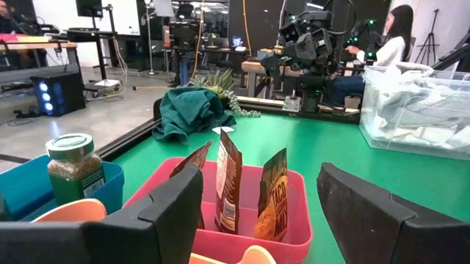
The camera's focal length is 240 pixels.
To center the blue bin at (25, 182) on the gripper's axis, what sideways and vertical motion is required? Roughly is fine. Answer in a sentence. Move 11 inches to the left and 4 inches down to align with the blue bin at (25, 182).
What advance is still needed to bring the fingertips level with the lid at (70, 146)? Roughly is fine. Tell me briefly. 6 inches ahead.
sideways offset the brown taco mix packet at (272, 224) vs gripper
Roughly is fine. Answer in a sentence. It's 1 inch to the right.
need to line the fingers up with the lid at (70, 146), which way, left or right? Answer in a sentence. I'd say left.
